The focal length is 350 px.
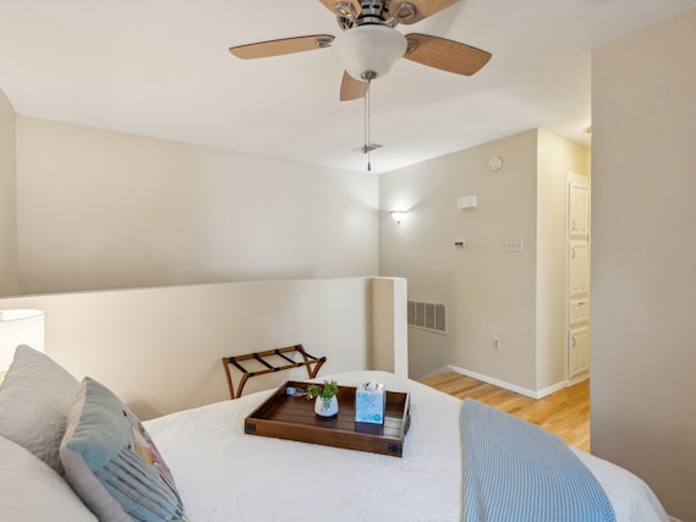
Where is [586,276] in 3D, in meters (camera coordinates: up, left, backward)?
(-0.17, -2.48, -3.65)

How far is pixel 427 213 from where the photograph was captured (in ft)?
13.9

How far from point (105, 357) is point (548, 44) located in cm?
333

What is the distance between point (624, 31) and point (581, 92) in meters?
0.67

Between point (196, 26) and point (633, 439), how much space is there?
3.06 meters

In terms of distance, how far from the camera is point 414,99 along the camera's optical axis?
2.52 metres

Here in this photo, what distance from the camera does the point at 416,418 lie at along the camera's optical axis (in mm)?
1551

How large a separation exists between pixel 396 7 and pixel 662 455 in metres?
2.37

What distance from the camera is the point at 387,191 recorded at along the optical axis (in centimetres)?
481

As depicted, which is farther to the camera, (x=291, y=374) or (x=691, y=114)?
(x=291, y=374)

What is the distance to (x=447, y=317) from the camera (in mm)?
4028

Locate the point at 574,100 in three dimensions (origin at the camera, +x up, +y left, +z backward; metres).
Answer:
(1.18, -1.67, -2.59)

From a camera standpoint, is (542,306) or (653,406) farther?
(542,306)

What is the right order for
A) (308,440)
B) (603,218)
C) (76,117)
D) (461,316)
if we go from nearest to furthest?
(308,440)
(603,218)
(76,117)
(461,316)

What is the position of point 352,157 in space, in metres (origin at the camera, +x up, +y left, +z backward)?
(1.21, -0.05, -4.03)

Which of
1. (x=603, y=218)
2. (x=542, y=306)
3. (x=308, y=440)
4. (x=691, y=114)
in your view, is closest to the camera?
(x=308, y=440)

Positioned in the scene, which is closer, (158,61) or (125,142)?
(158,61)

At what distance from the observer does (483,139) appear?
3476 millimetres

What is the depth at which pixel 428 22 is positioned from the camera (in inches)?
66.7

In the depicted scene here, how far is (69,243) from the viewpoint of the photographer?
9.35 ft

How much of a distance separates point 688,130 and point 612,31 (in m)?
0.63

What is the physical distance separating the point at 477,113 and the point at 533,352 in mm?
2170

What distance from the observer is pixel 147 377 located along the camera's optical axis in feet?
8.21
